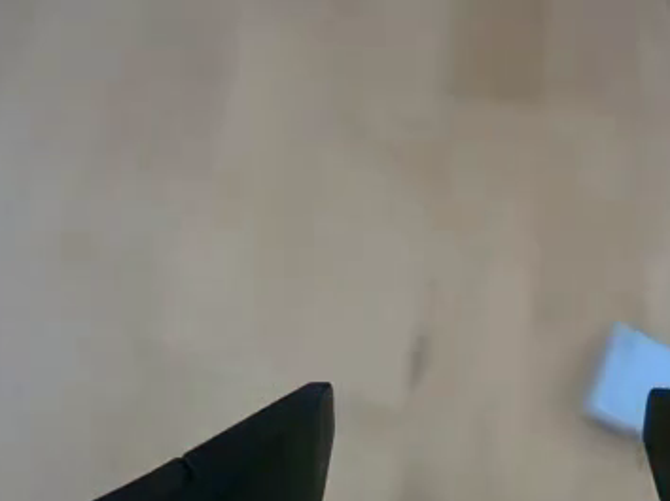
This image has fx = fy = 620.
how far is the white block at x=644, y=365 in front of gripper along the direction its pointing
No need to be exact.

~0.11 meters

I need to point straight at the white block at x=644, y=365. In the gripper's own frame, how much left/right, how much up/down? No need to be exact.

right: 0.07 meters, down: 0.04 meters

